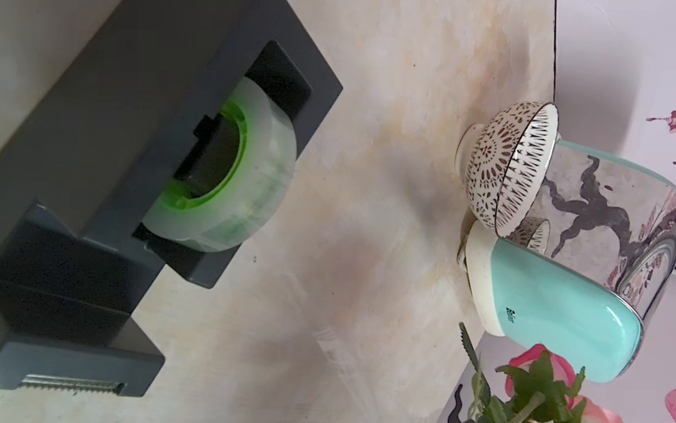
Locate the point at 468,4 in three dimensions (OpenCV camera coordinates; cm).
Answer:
(9.4, -13.5, 28.9)

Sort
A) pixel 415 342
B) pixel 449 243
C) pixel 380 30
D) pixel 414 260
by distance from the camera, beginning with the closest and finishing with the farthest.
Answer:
1. pixel 380 30
2. pixel 414 260
3. pixel 449 243
4. pixel 415 342

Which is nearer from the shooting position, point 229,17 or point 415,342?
point 229,17

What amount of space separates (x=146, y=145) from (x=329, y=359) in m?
0.255

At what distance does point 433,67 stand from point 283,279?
0.166 meters

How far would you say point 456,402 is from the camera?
716 millimetres

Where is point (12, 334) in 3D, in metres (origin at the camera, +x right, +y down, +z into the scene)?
(-0.072, 0.026, 0.106)

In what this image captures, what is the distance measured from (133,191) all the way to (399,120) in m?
0.200

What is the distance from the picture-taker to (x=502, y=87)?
379 millimetres

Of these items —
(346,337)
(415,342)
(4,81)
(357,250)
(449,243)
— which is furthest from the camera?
(415,342)

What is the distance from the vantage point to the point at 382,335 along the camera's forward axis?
38.0 cm

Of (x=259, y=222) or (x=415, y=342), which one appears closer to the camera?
(x=259, y=222)

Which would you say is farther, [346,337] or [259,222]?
[346,337]

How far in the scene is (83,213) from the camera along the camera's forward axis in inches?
4.20

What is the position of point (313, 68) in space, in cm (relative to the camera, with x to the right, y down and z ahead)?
(-0.6, -4.1, 13.5)

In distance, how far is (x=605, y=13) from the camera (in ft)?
1.417

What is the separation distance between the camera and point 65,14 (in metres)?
0.138

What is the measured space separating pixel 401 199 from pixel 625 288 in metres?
0.239

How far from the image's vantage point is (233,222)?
0.126 m

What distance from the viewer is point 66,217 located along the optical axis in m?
0.109

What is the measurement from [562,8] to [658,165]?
274mm

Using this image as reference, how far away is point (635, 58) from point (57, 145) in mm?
556

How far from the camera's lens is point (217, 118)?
121mm
